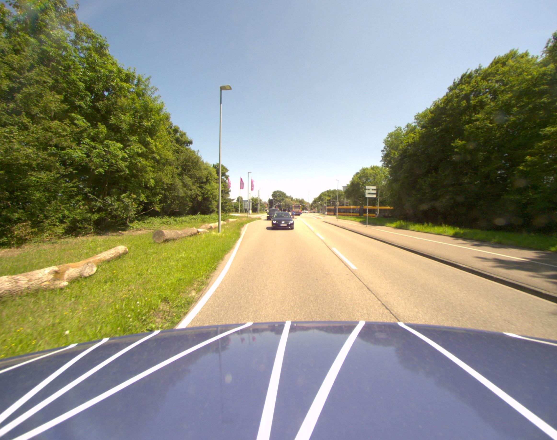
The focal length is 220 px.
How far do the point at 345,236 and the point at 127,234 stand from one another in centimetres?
1384

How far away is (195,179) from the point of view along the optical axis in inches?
1064

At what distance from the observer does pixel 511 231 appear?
1686 cm

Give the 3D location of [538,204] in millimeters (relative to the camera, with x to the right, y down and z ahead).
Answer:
(16284, -945, 12863)

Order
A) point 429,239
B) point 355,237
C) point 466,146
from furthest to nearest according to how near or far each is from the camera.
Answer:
point 466,146 → point 355,237 → point 429,239

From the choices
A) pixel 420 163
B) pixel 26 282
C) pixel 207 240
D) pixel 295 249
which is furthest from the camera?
pixel 420 163

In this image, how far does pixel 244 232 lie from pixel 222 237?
5.61 meters

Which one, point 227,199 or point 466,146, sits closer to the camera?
point 466,146

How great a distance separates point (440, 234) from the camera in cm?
1342

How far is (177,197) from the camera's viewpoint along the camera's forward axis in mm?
24327

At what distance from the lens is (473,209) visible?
66.6 feet

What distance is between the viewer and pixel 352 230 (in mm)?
19278

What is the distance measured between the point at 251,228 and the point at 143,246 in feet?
35.7

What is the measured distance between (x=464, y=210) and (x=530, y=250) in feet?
53.2

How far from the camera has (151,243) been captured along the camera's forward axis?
10137 mm

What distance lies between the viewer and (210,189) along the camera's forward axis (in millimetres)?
26596

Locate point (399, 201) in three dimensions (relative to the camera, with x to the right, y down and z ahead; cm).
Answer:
(2072, -317, 3615)

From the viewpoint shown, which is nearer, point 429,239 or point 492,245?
point 492,245

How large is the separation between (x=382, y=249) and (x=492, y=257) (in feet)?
13.0

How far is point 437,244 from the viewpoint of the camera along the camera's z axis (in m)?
10.9

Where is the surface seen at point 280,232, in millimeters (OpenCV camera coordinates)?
(172, 906, 16314)

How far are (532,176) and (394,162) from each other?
84.2 feet

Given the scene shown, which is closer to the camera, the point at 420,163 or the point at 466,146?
the point at 466,146
